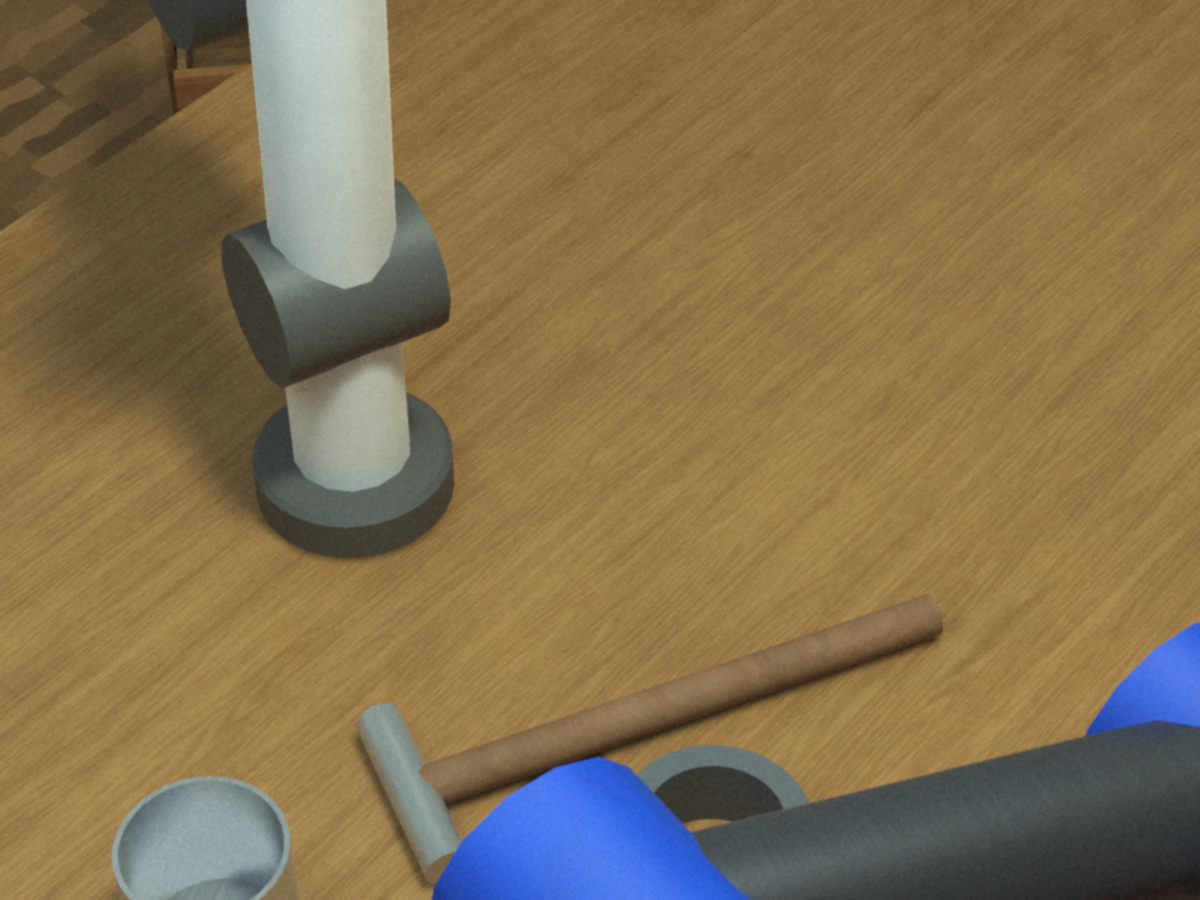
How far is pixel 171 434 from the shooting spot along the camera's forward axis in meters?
1.71

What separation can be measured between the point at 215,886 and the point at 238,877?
0.043ft

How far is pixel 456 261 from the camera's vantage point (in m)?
1.82

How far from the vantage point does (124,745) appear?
1.54 meters

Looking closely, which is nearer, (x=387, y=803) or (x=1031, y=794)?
(x=1031, y=794)

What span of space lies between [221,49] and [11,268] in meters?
0.91

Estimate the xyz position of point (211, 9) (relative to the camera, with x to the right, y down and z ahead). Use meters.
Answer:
(-0.215, -0.244, 1.514)

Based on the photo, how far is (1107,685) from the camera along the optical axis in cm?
156.6

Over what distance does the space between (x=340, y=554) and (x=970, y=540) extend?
377 mm

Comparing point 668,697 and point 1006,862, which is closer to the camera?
point 1006,862

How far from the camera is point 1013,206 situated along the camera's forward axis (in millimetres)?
1853

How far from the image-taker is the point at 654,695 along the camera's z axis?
1.53m

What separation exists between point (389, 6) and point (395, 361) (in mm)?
513

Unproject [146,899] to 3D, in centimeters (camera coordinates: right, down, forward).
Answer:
(-23.9, 23.7, 144.2)

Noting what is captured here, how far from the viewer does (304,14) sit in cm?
135.9

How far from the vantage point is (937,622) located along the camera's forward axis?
157.4cm

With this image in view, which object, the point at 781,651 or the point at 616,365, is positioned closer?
the point at 781,651
